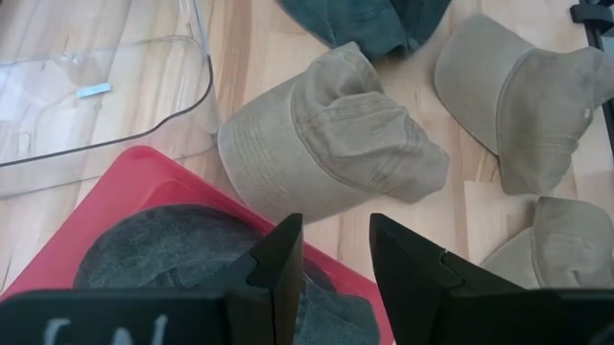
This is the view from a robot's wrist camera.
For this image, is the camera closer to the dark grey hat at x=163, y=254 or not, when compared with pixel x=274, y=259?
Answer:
no
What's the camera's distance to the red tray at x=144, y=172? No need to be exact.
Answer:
roughly 30 cm
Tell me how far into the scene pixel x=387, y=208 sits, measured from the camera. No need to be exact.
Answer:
roughly 33 cm
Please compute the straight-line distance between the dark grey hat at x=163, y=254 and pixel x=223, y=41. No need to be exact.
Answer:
roughly 25 cm
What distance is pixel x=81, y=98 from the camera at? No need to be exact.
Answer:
roughly 33 cm
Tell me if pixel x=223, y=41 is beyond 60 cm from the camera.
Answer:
no
